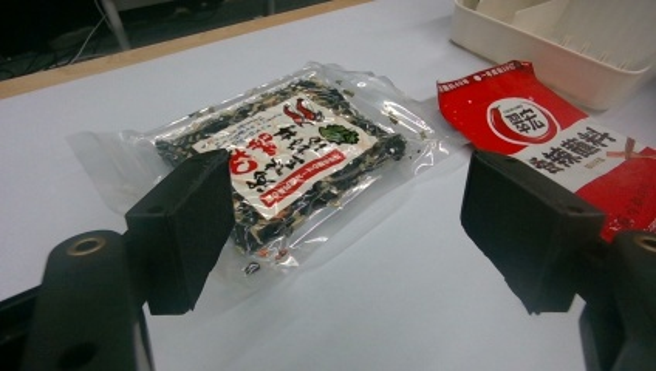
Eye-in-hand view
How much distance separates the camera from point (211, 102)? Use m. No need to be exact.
0.33 metres
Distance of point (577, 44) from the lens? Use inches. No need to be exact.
17 inches
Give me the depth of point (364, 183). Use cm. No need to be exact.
26 centimetres
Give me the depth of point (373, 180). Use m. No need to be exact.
0.26 metres
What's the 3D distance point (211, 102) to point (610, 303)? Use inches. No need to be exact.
13 inches
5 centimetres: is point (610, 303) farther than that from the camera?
Yep
